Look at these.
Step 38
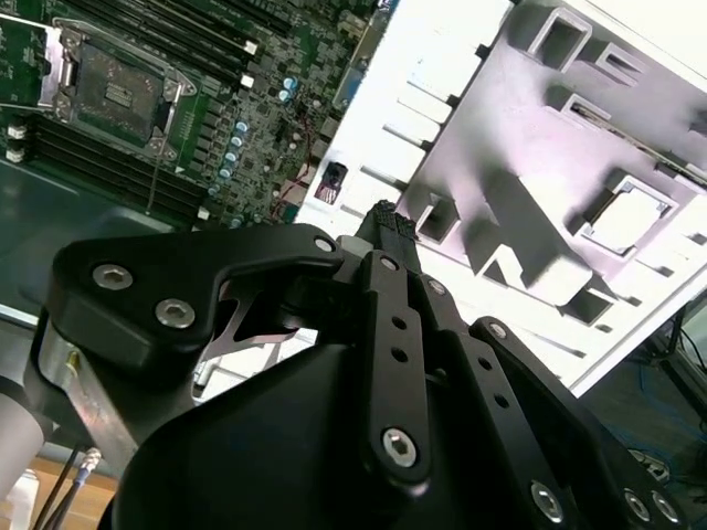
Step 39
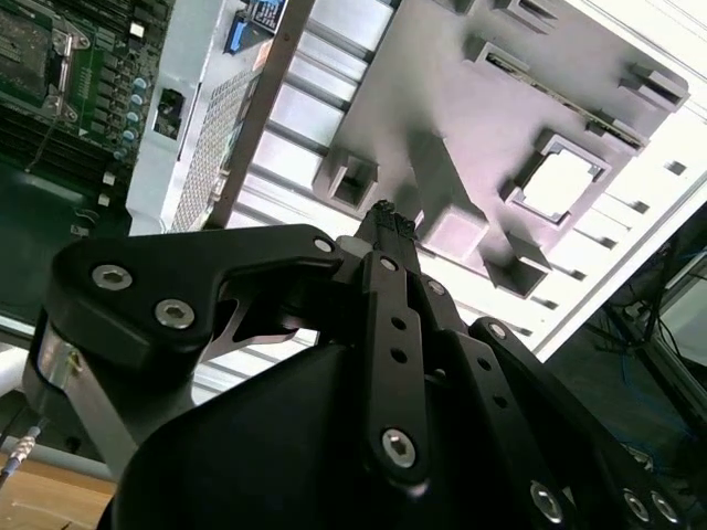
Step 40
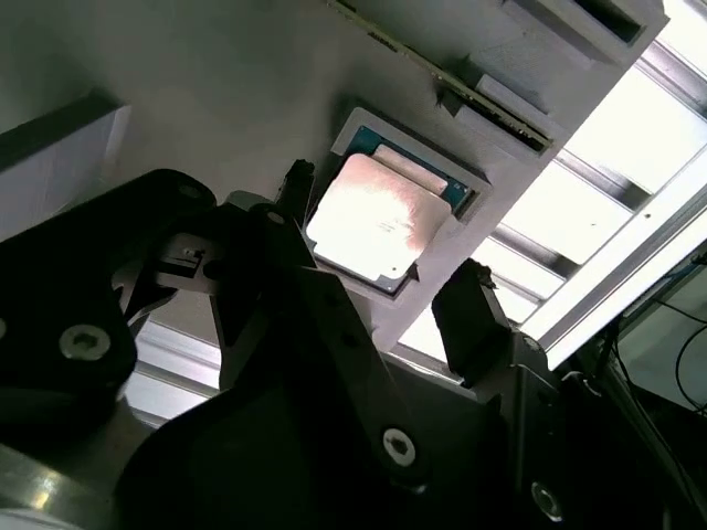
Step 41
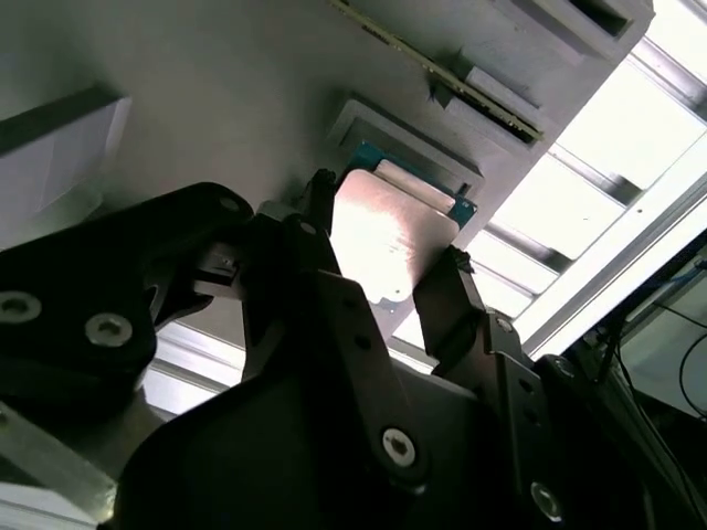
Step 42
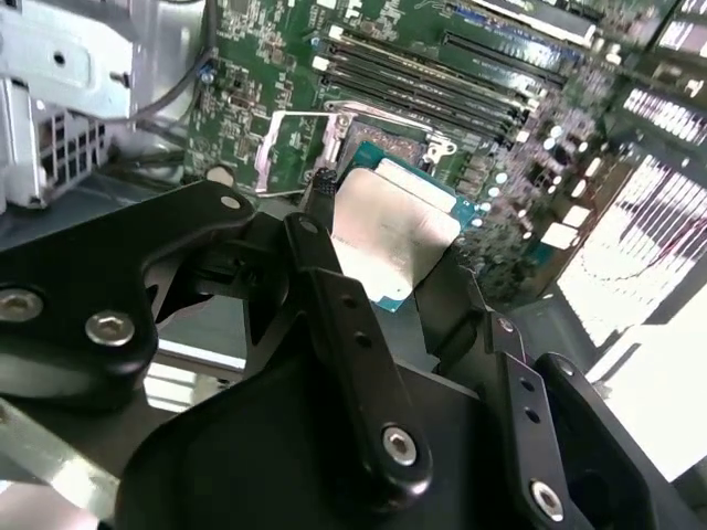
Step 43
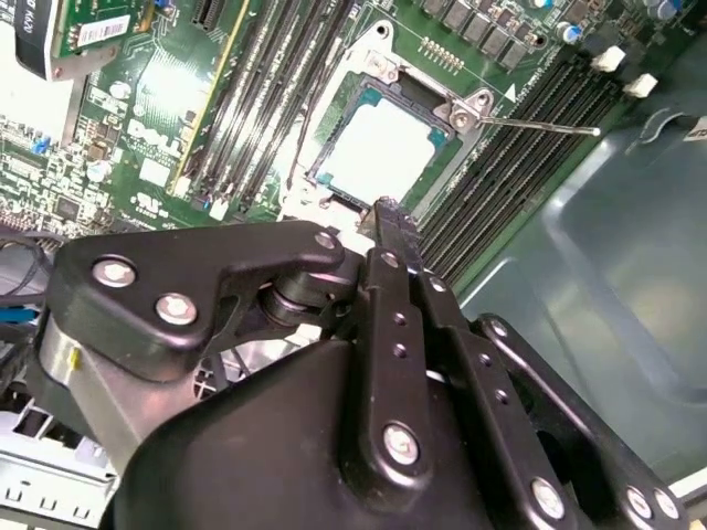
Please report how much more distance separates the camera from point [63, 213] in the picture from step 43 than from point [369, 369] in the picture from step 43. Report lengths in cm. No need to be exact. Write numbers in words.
seventeen centimetres
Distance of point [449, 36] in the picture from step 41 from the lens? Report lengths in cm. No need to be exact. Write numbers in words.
fourteen centimetres
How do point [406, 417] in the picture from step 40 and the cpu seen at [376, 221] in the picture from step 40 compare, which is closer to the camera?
point [406, 417] in the picture from step 40
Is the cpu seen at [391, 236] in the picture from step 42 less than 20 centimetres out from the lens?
yep
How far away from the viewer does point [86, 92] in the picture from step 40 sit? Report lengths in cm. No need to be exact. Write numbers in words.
fifteen centimetres
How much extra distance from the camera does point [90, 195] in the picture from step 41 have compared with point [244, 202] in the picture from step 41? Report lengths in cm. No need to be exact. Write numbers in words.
seven centimetres
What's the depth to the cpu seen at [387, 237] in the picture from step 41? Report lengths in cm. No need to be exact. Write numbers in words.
fourteen centimetres
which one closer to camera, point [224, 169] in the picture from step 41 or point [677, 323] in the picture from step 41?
point [224, 169] in the picture from step 41
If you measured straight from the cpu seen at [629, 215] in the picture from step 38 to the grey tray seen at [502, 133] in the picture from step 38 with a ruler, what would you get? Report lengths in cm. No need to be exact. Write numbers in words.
thirteen centimetres
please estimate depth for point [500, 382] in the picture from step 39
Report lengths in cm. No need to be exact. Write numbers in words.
nine centimetres
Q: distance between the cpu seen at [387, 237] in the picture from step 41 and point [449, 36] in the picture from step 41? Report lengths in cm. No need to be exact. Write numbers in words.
seven centimetres
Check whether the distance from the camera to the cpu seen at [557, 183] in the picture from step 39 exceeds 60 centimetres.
nope
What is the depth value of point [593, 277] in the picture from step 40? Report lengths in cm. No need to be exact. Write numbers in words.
twenty centimetres
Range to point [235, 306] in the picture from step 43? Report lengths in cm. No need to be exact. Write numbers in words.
ten centimetres
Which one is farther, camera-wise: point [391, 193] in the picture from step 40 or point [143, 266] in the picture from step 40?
point [391, 193] in the picture from step 40
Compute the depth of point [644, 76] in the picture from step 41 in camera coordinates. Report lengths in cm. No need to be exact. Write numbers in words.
sixteen centimetres
